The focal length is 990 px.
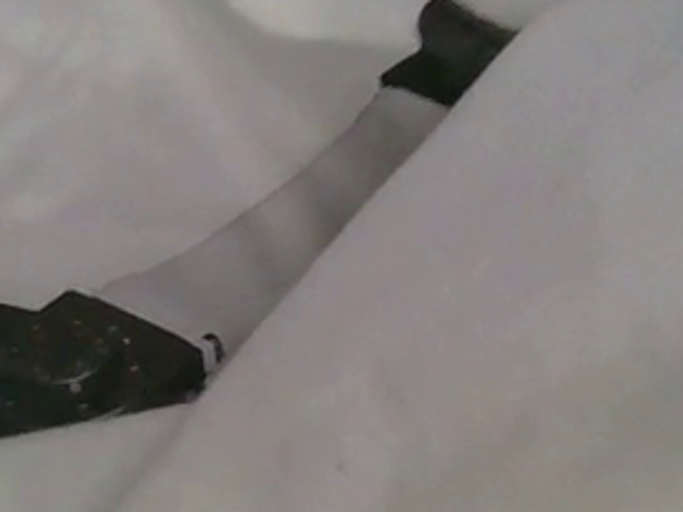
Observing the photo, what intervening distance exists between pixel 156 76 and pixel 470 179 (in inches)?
2.87

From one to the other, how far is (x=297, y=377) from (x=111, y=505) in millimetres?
49

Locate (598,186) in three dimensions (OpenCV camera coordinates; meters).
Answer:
(0.046, -0.012, 0.181)

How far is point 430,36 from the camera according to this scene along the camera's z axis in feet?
0.629

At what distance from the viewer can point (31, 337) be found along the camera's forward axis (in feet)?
0.641

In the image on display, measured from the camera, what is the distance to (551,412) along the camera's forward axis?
170mm

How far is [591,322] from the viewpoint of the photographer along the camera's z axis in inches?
6.86

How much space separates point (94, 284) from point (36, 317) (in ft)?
0.044

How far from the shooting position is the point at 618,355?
0.562 ft

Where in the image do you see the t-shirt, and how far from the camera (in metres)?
(664,259), 0.176 metres

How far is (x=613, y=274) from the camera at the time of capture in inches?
6.93

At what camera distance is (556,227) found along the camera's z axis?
180 millimetres

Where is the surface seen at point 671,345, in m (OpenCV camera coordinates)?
(0.055, 0.015, 0.171)

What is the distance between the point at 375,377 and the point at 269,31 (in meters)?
0.078

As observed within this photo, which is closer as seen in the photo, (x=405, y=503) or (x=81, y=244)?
(x=405, y=503)

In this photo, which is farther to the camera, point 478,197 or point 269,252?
point 269,252

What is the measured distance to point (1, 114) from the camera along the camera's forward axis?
7.88 inches

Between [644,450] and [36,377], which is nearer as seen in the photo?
[644,450]
